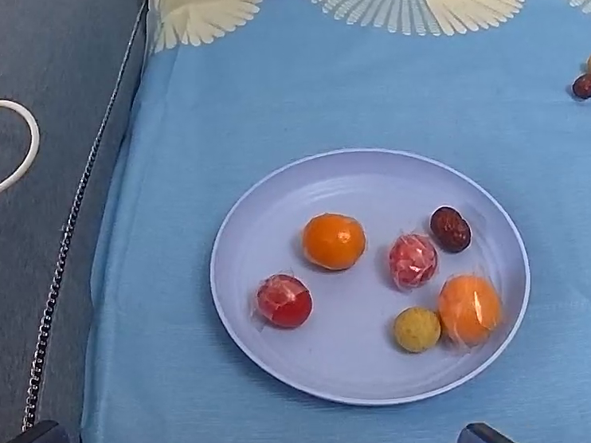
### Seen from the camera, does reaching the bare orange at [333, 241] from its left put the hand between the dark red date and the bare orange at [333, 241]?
no

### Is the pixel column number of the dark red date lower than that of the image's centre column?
no

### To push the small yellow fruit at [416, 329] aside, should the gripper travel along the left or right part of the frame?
right

